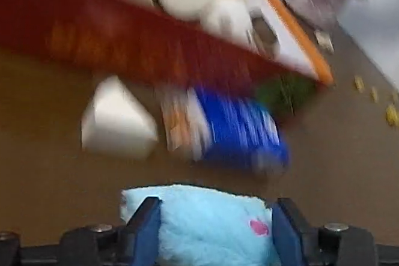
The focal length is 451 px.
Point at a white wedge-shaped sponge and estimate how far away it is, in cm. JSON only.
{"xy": [117, 121], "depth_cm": 25.5}
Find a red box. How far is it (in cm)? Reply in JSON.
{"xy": [79, 23], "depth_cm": 26.7}
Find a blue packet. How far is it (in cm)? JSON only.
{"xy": [240, 131], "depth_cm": 31.7}
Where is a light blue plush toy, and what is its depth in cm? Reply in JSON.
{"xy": [211, 239], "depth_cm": 14.4}
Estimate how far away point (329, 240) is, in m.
0.10
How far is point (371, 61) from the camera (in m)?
0.92
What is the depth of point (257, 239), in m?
0.14
